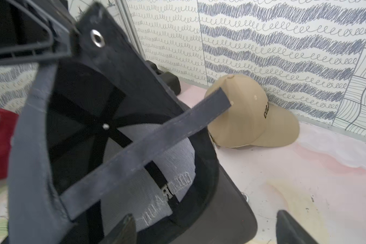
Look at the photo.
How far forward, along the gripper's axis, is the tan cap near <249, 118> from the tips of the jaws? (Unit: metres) Estimated 0.303 metres.
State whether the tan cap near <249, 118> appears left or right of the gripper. Right!
